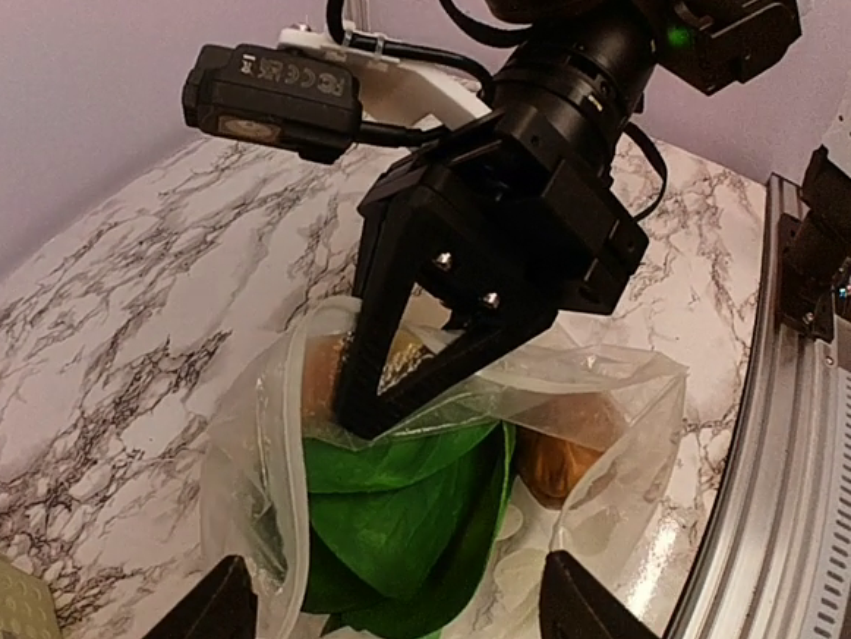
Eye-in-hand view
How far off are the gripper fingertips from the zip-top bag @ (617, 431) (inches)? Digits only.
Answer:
6.5
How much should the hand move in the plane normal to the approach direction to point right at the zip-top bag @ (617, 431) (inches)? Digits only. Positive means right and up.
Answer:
[4.2, -2.0]
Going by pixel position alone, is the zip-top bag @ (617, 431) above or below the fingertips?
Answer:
above
